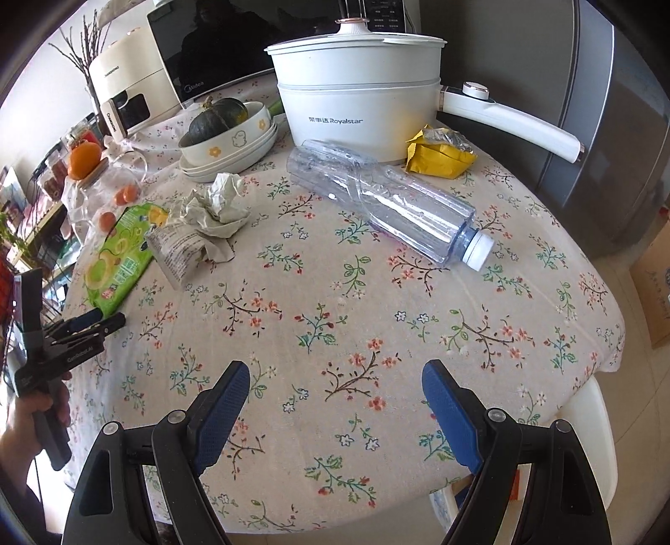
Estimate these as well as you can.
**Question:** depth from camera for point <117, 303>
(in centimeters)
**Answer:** 24.3 cm

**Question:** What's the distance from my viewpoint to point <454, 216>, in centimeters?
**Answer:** 18.0 cm

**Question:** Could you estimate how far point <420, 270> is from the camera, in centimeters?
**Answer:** 22.0 cm

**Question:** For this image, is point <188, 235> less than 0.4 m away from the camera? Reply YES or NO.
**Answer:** YES

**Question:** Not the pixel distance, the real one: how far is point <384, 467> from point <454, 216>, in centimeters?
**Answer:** 19.0 cm

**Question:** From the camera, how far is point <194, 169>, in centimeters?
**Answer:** 30.5 cm

